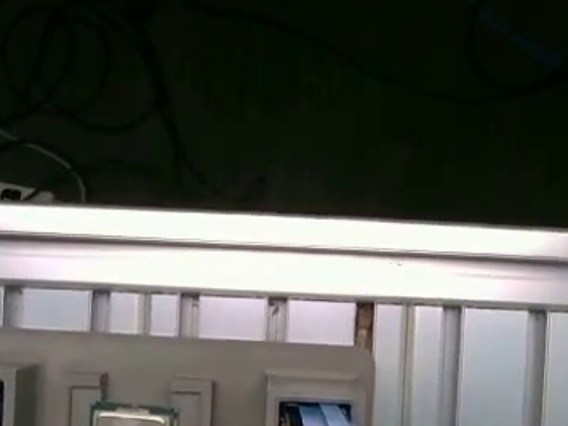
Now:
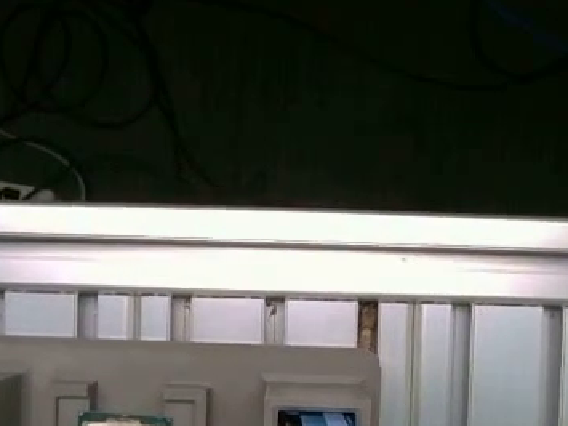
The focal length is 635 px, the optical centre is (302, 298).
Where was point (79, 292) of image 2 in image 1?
[93, 289]
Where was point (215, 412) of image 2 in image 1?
[219, 404]
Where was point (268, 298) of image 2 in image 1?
[270, 298]
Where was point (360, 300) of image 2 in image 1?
[358, 301]
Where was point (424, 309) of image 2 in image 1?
[417, 311]
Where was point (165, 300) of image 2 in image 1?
[174, 298]
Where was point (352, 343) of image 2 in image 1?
[349, 342]
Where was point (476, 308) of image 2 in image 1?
[465, 310]
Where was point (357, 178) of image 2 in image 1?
[353, 186]
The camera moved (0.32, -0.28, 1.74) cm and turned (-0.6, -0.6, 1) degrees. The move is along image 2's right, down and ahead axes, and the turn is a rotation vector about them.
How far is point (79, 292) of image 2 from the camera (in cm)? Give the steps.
Match in image 1: (93, 289)
Lens distortion: small
Corrected for the turn = (93, 289) rotated by (0.6, 0.6, -1) degrees = (100, 286)
Shift in x = 100 - 79 = 21 px
Pixels from centre = 100 - 302 = -202 px
Depth = (focal length * move right - pixels from centre * move ahead) / shift = (635 * 0.32 - (-202) * 1.74) / 21 = (203.2 - (-351.48)) / 21 = 554.68 / 21 = 26.4 cm
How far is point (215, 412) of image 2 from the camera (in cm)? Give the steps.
Match in image 1: (219, 404)
Lens distortion: small
Corrected for the turn = (219, 404) rotated by (0.6, 0.6, -1) degrees = (228, 398)
Shift in y = 398 - 412 = -14 px
Pixels from centre = 398 - 298 = 100 px
Depth = (focal length * move down - pixels from centre * move ahead) / shift = (635 * (-0.28) - 100 * 1.74) / (-14) = (-177.8 - 174) / (-14) = -351.8 / (-14) = 25.1 cm
